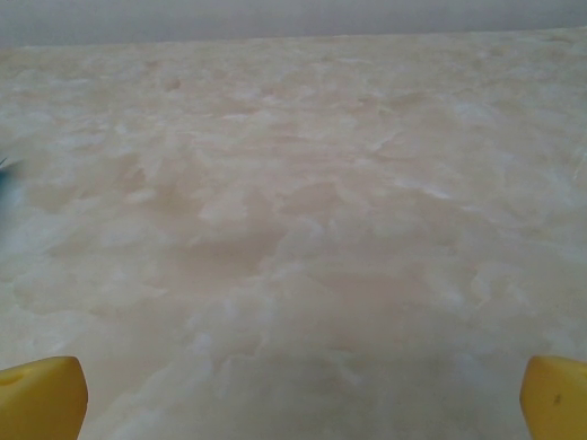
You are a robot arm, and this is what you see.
Operator: Estimate the extra distance from the camera to the surface at (483, 73) compared with the surface at (6, 419). Roughly is fine.
Robot: 0.28 metres
Operator: Estimate the extra distance from the camera to the surface at (14, 35) compared with the surface at (461, 328). Roughly is fine.
Robot: 0.25 metres
Operator: Estimate the extra distance from the camera to the surface at (329, 1) compared with the surface at (370, 281). Roughly is fine.
Robot: 0.19 metres
Operator: What's the range from the camera to the surface at (198, 295)? Roughly is fine.
Robot: 0.22 metres
Operator: what's the real distance the surface at (461, 328) to the surface at (370, 281)
Roughly is fine.
Robot: 0.05 metres
Operator: Quick check: how far is the surface at (329, 1) from the surface at (6, 419)? Roughly is fine.
Robot: 0.42 metres
Operator: Distance between the surface at (483, 73) and the surface at (14, 35) please
Roughly is fine.
Robot: 0.45 metres
